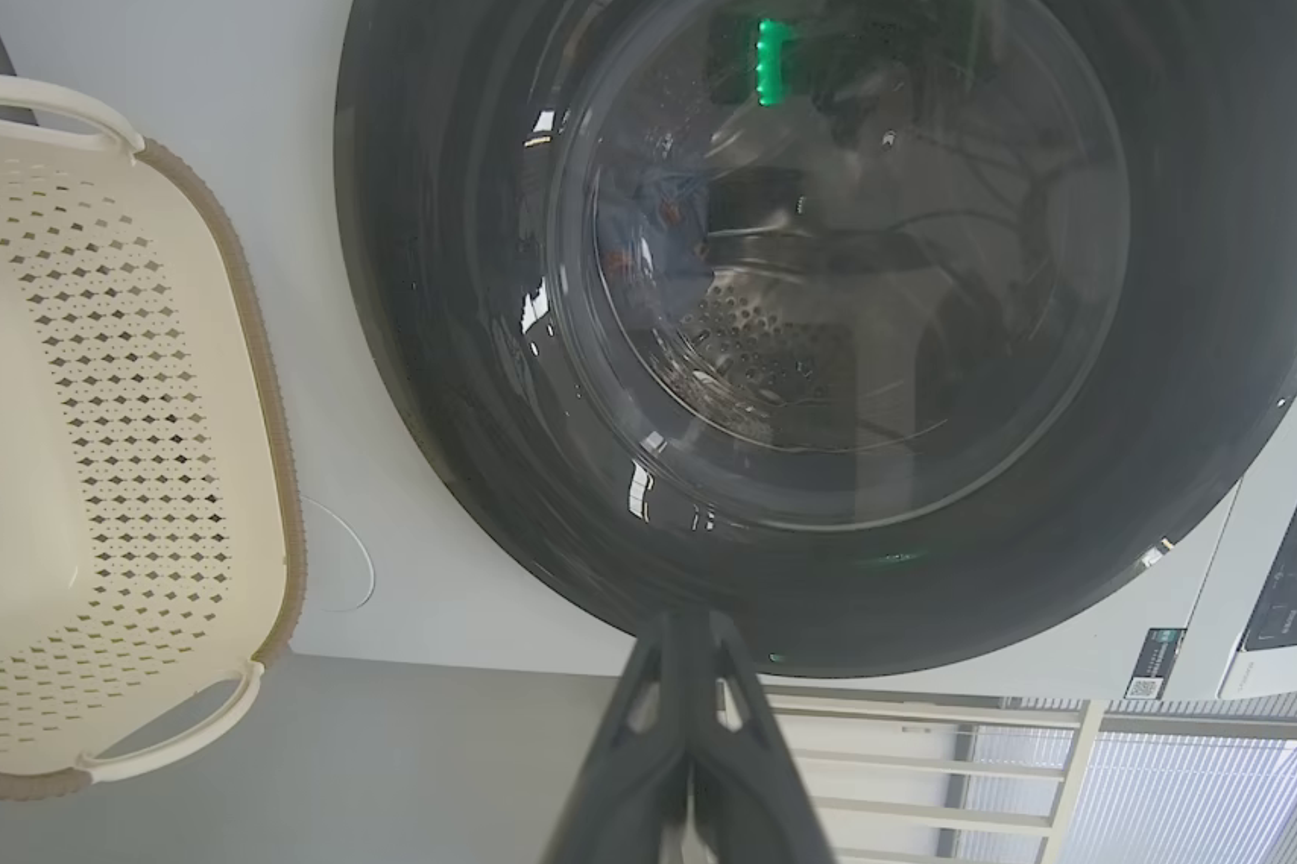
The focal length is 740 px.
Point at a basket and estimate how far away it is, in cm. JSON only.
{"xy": [23, 526], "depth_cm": 42.0}
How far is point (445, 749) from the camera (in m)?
0.908
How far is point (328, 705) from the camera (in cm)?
69.8
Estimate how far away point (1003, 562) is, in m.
0.419
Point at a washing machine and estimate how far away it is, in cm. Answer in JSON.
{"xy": [915, 313], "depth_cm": 42.3}
